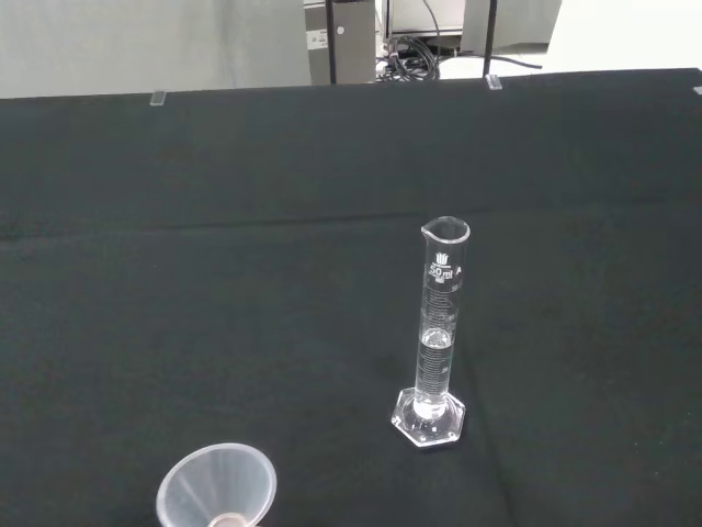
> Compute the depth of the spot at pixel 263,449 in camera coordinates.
536 mm from the camera.
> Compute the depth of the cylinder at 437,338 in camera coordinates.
481 mm from the camera.
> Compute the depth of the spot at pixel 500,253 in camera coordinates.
720 mm from the camera.
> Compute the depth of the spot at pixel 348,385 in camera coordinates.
583 mm from the camera.
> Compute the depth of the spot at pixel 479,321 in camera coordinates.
642 mm from the camera.
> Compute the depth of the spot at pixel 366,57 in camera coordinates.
2354 mm from the camera.
